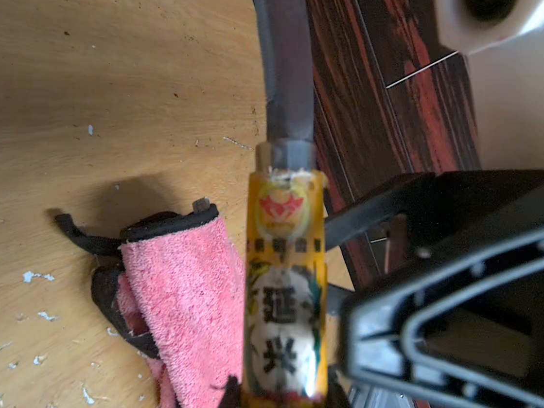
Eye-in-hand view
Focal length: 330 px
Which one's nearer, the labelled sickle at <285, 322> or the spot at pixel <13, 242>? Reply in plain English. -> Out of the labelled sickle at <285, 322> and the spot at pixel <13, 242>, closest to the camera is the labelled sickle at <285, 322>.
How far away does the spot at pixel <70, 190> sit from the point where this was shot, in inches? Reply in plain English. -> The distance between the lens and the spot at pixel <70, 190> is 9.3 in.
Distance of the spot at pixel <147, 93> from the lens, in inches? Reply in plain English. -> Seen from the camera, the spot at pixel <147, 93> lies at a depth of 12.4 in.
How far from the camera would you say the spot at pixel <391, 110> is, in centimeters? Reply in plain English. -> From where the picture was taken, the spot at pixel <391, 110> is about 52.6 cm away.
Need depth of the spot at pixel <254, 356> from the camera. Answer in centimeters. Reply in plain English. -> From the viewpoint of this photo, the spot at pixel <254, 356> is 6.8 cm away.
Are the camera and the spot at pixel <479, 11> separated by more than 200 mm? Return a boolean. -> False
